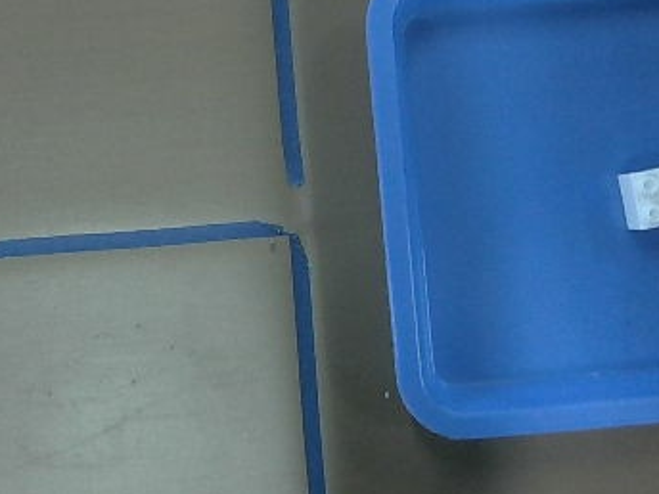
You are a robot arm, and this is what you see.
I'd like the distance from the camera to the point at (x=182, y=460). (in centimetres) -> 51.5
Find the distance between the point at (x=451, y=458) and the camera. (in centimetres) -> 52.3
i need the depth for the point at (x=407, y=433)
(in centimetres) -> 52.1
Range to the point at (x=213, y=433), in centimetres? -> 51.5
